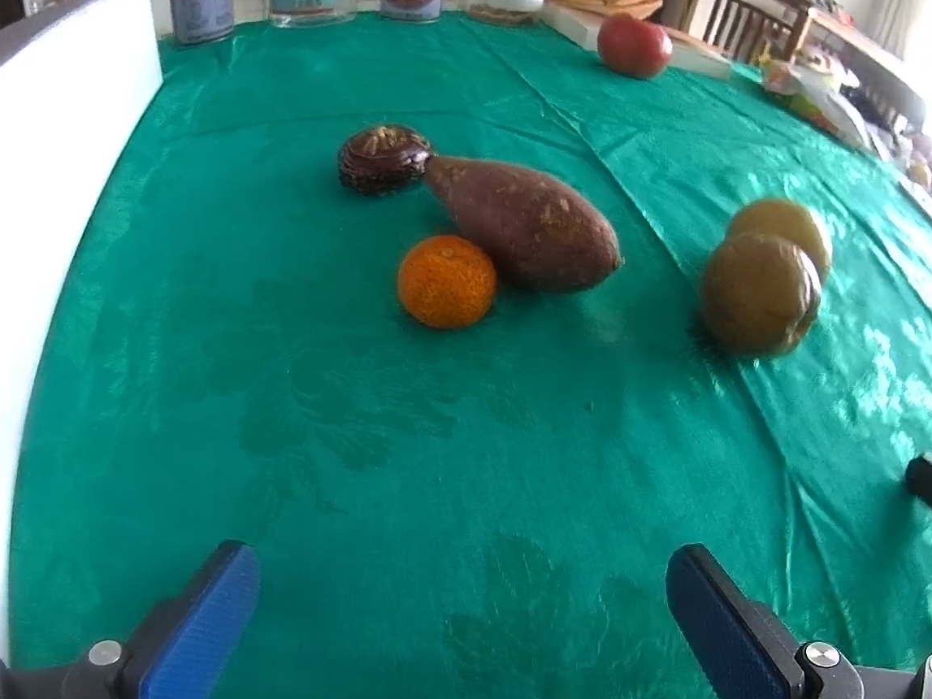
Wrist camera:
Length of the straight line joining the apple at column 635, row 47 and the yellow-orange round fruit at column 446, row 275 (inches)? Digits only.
13.9
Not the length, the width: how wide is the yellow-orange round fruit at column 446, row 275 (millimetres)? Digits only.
31
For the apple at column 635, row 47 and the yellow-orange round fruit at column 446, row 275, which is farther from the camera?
apple
